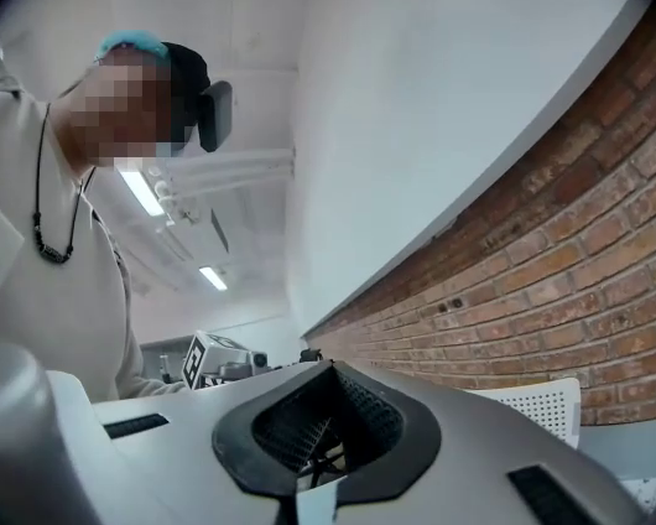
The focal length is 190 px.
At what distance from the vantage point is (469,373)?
1.617 feet

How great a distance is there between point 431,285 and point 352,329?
96.2 centimetres

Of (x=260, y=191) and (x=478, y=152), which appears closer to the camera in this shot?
(x=478, y=152)

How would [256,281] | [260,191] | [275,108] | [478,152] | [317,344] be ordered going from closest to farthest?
[478,152], [275,108], [260,191], [317,344], [256,281]

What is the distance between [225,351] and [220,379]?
0.04 m

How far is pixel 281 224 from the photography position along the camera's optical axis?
296.5 cm

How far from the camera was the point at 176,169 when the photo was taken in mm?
1280

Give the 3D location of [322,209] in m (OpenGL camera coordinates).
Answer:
(-0.037, 0.339, -1.180)

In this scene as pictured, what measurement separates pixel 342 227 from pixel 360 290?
13.79 inches

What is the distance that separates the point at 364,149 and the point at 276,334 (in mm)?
4265

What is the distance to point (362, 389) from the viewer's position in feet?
0.25

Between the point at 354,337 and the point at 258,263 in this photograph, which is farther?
the point at 258,263

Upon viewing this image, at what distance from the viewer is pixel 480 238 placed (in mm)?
431

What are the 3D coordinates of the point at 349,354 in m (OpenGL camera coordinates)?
(0.201, -0.870, -1.635)

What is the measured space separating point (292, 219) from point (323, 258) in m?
1.02

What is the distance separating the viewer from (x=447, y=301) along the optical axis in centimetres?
57.6

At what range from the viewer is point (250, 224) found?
8.967 feet

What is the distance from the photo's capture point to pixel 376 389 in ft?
0.24

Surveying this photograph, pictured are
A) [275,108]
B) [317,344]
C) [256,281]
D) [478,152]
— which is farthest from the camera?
[256,281]

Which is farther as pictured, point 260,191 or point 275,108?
point 260,191

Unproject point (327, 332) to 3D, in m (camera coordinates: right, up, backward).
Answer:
(-0.010, -0.866, -2.215)

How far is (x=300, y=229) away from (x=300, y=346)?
10.476ft

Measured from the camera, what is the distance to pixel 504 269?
1.238 feet
